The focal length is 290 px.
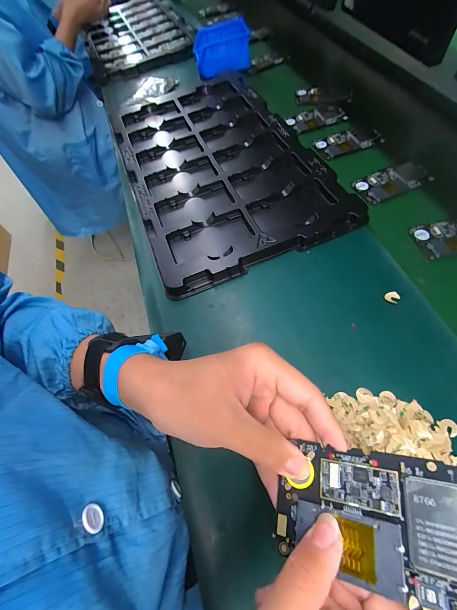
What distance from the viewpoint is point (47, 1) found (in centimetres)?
112.0

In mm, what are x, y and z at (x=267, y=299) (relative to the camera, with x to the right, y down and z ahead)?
(55, -7, 399)

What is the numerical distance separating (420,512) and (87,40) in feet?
4.41

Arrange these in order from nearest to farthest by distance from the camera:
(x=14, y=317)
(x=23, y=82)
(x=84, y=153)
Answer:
(x=14, y=317) < (x=23, y=82) < (x=84, y=153)

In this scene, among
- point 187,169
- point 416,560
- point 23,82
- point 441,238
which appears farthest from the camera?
point 23,82

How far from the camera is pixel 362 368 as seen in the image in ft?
1.11

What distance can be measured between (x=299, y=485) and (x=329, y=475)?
2.0cm

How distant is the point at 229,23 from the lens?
692 millimetres

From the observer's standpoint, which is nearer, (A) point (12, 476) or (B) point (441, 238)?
(A) point (12, 476)

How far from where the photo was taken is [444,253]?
16.27 inches

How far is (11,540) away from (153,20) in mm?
1405

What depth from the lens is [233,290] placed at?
421 millimetres

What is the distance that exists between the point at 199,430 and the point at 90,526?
0.12 m

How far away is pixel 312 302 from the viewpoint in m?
0.39

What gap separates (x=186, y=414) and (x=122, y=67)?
0.99 m

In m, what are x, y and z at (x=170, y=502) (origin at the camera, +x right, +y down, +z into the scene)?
(-0.061, 0.206, 0.298)

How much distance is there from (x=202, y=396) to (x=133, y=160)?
54.7cm

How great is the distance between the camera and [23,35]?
0.72 m

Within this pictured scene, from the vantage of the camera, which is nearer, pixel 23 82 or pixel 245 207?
pixel 245 207

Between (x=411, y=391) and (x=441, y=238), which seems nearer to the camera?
(x=411, y=391)

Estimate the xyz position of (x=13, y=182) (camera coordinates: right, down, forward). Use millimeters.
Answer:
(-1124, -642, 1490)

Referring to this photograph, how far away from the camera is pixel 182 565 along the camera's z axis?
30.0cm

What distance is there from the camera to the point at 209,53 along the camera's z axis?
729 millimetres
